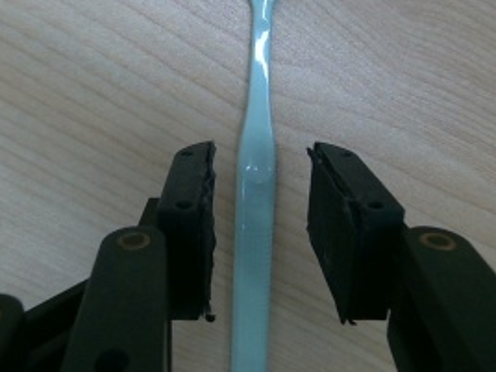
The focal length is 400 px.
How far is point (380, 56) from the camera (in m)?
0.132
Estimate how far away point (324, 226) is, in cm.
9.1
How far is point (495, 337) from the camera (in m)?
0.050
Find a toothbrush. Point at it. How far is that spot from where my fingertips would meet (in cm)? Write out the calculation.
Where the fingertips would meet: at (260, 180), depth ≈ 11.2 cm
Toothbrush: at (252, 148), depth ≈ 13.2 cm
Ahead = object depth - fingertip depth = 13.2 - 11.2 = 2.0 cm
Right of the fingertips ≈ -0.1 cm
Down from the fingertips ≈ -0.9 cm
Distance = √(ahead² + right² + down²) = √(2.0² + (-0.1)² + (-0.9)²) = 2.2 cm
